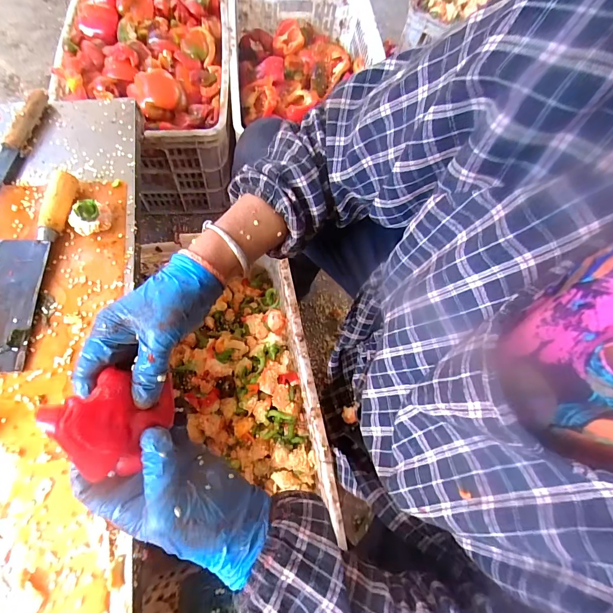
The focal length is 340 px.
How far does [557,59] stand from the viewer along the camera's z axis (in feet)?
0.521

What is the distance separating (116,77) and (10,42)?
84.5 centimetres

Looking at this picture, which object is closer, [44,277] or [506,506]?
[506,506]

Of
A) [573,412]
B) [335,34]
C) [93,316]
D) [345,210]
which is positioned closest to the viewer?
[573,412]

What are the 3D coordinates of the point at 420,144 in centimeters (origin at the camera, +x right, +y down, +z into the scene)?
(7.7, -11.3, 23.8)

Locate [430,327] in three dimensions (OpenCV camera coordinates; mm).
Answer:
(90, 14, 261)

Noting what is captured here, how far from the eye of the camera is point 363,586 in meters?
0.268

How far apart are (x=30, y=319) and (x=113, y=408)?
0.849 feet

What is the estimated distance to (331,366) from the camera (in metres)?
0.543

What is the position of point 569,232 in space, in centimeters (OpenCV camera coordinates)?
(12.6, -3.7, 17.5)

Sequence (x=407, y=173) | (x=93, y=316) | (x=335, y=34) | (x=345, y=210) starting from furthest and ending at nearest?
(x=335, y=34) → (x=93, y=316) → (x=345, y=210) → (x=407, y=173)

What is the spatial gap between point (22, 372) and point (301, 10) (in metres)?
1.171

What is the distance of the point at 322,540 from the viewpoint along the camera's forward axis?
26.3cm

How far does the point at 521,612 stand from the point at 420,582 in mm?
81

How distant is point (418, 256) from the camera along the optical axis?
27.9 cm

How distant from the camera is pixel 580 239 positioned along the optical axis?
171 millimetres

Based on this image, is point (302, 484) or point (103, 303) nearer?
point (103, 303)

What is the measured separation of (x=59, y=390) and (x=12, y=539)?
144 mm

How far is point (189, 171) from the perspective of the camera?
758 mm

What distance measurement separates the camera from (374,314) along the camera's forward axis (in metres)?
0.473

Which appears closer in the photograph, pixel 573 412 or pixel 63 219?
pixel 573 412

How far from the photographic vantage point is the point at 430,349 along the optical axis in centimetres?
26.6

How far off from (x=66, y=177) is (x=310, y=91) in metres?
0.637
